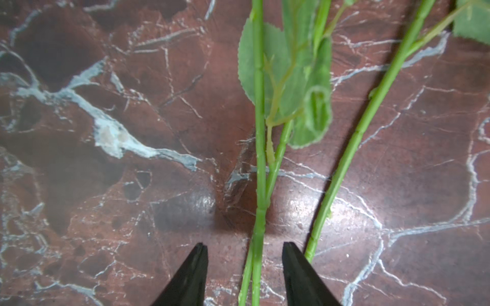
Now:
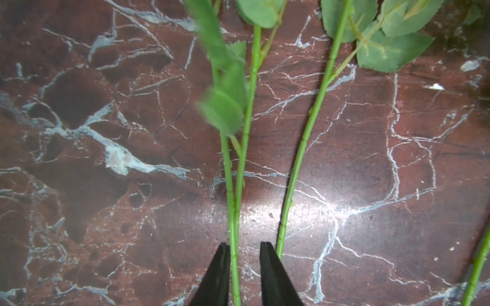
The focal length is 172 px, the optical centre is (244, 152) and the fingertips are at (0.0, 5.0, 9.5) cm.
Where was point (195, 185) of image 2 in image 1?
[208, 179]
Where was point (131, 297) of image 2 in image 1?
[122, 301]
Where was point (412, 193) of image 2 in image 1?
[488, 217]
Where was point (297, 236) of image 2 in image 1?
[330, 254]
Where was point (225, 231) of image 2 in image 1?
[240, 239]
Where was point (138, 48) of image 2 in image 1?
out of view
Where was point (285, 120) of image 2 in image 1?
[336, 104]
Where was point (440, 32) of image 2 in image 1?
out of view
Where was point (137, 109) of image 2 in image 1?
[138, 71]
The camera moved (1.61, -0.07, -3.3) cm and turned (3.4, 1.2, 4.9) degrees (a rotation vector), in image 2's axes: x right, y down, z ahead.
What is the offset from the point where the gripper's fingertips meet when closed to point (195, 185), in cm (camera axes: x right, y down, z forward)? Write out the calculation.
Same point in image 1: (208, 179)
Lens distortion: small, but non-square pixels can throw off triangulation
Depth ≈ 14.1 cm
Right of the camera = (x - centre x) · depth / focal length = (195 - 244) · 14.1 / 172 = -4.0 cm
Down from the camera = (y - centre y) · depth / focal length = (185 - 152) · 14.1 / 172 = 2.7 cm
Offset = (right, down, depth) - fingertips = (-4.0, 2.7, 14.1) - (0.0, 5.0, 9.5) = (-4.0, -2.3, 4.6) cm
If I closed now, would that point be between the fingertips? no
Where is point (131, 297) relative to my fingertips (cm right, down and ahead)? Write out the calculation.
Same point in image 1: (122, 301)
Lens distortion: small
With the camera's turn undone = (122, 301) rotated by (-3.4, -1.2, -4.9) degrees = (124, 333)
Parallax in y = 333 - 297 = 36 px
Pixels from centre = 333 - 152 = 181 px
Depth = (focal length · move down - pixels from centre · move ahead) / parallax = (172 · (-0.07) - 181 · (-3.3)) / 36 = (-12.04 - (-597.3)) / 36 = 585.26 / 36 = 16.3 cm
Right of the camera ≈ -10.8 cm
Down from the camera ≈ 13.0 cm
Offset = (right, down, depth) - fingertips = (-10.8, 13.0, 16.3) - (0.0, 5.0, 9.5) = (-10.8, 8.0, 6.8) cm
If I closed now, would that point be between the fingertips? no
